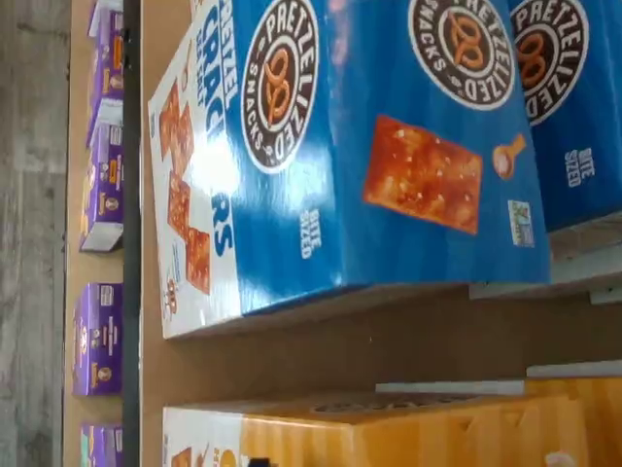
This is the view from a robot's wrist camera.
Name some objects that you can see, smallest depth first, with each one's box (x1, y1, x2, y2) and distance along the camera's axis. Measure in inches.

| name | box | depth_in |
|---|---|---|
| orange cracker box | [163, 394, 589, 467] | 5.4 |
| blue pretzel cracker box | [149, 0, 549, 337] | 6.7 |
| blue pretzel cracker box | [509, 0, 622, 231] | 9.1 |
| purple box | [81, 424, 122, 467] | 29.3 |
| purple box | [73, 283, 122, 396] | 29.6 |
| purple box | [80, 124, 123, 252] | 30.9 |
| purple box | [86, 10, 124, 147] | 32.5 |

